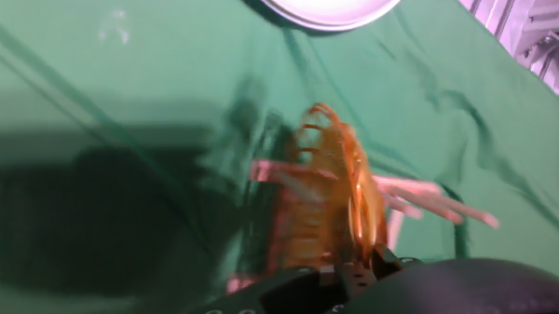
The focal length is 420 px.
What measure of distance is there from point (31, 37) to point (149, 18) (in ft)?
0.277

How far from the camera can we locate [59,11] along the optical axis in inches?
12.34

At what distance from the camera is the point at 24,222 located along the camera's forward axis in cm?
33.4

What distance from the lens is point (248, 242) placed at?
0.407 m

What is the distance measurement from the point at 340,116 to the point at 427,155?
0.119 metres

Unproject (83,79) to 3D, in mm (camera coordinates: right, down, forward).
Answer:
(-150, -59, 329)

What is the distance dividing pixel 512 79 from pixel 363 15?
0.229 meters

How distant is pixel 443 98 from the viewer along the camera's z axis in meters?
0.453

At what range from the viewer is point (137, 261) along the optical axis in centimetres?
37.2

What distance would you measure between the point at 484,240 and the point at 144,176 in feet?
1.350

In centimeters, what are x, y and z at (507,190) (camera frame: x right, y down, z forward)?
(28.2, 4.2, 51.6)

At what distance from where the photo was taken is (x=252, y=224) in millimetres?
404

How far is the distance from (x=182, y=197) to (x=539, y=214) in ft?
1.519

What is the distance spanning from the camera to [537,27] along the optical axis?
46.7 cm

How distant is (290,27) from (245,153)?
0.394ft

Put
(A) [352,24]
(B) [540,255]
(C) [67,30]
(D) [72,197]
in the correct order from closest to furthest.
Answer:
(C) [67,30], (D) [72,197], (A) [352,24], (B) [540,255]

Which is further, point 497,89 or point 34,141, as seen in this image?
point 497,89

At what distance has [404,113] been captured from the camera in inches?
17.33

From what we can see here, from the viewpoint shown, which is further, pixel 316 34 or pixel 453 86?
pixel 453 86

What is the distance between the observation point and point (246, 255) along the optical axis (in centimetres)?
40.9

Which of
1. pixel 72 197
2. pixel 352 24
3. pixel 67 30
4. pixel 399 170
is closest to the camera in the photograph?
pixel 67 30

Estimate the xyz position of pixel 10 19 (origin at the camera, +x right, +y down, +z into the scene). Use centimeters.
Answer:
(-19.0, -9.8, 30.4)

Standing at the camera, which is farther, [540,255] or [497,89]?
[540,255]
